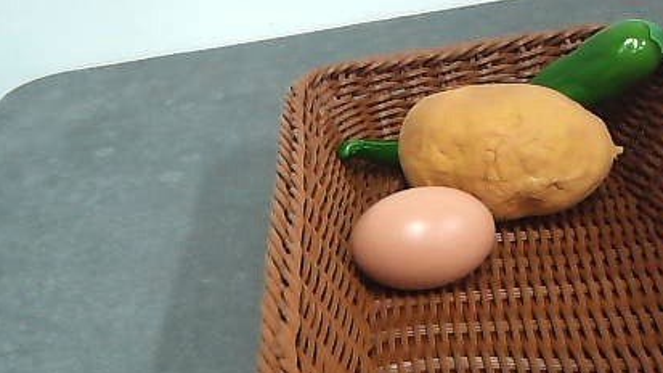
> The gripper's maximum opening is 80 millimeters. Is the pale egg too wide to go between the fingers?
A) Yes
B) No
B
> Considering only the image's vertical axis, to reach the pale egg, which way does the green pepper need to move?
A) down
B) up
A
> The green pepper is fixed in place; which horizontal direction should the pale egg be shifted to reach it?
A) left
B) right
B
> Where the orange lumpy fruit at column 509, row 150 currently is, that's where the green pepper at column 602, row 60 should go; what's the move in the camera's left/right, up/down and forward/back directions?
A) left 59 millimeters / up 50 millimeters / back 39 millimeters
B) left 59 millimeters / down 50 millimeters / back 39 millimeters
C) right 59 millimeters / down 50 millimeters / back 39 millimeters
D) right 59 millimeters / up 50 millimeters / back 39 millimeters
B
